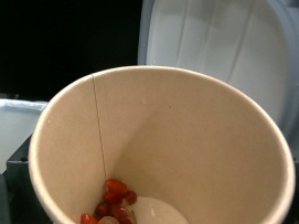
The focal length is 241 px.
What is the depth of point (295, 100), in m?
0.09
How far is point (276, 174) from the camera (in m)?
0.07
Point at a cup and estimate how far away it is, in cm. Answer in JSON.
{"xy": [157, 150], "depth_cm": 13.4}
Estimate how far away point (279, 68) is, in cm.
11.0
